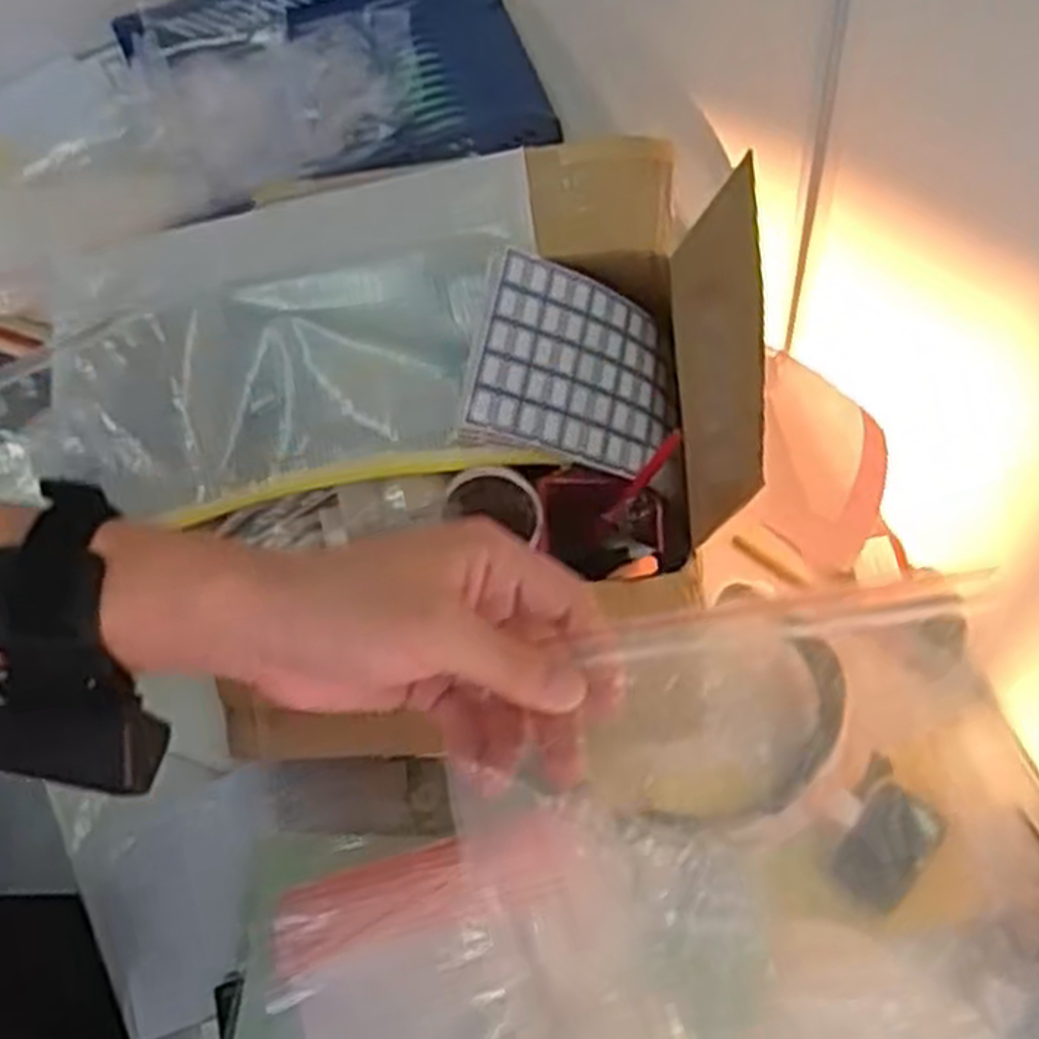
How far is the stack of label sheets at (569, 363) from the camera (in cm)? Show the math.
Edges: (466, 366), (676, 420)
True span: about 13.5 cm
Span in the image = sqrt((676 - 466)^2 + (420 - 366)^2) = 217 px
Focal length: about 1060 px
Distance from the camera = focal length * true span / span in the image = 1060 * 13.5 / 217 = 65.9 cm
